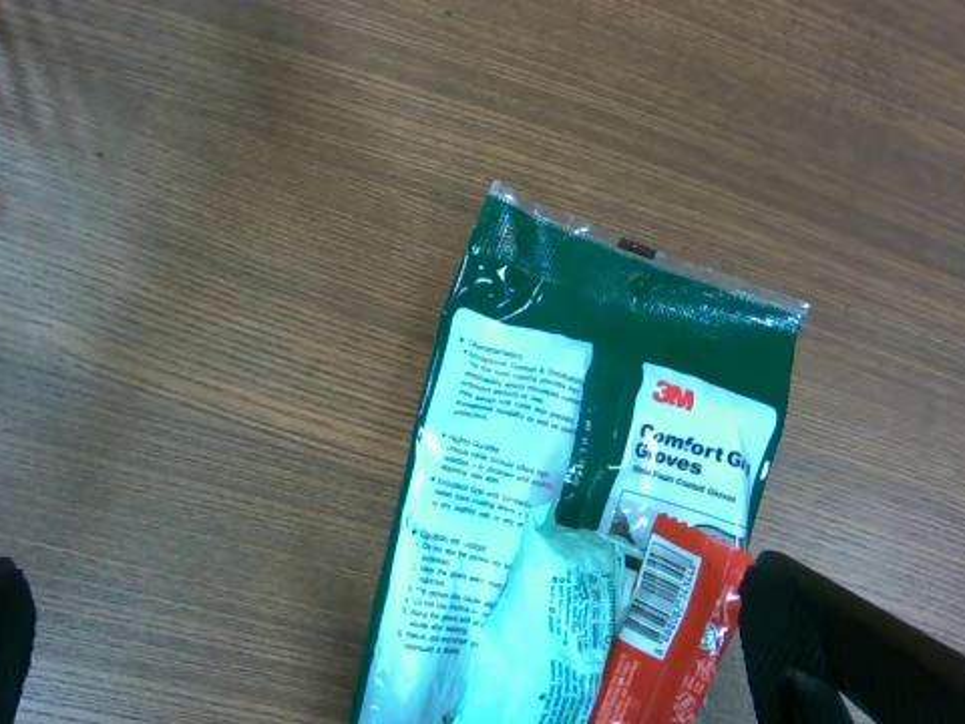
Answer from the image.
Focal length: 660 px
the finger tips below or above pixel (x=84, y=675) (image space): Above.
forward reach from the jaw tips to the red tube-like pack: 6.4 centimetres.
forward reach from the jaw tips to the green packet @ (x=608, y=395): 13.2 centimetres.
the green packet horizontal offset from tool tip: Right: 7.4 centimetres.
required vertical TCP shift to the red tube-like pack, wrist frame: Down: 8.0 centimetres.
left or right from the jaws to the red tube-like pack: Right.
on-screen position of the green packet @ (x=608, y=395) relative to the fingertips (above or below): Above.
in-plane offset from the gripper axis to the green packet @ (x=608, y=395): Right: 7.4 centimetres and down: 4.0 centimetres.
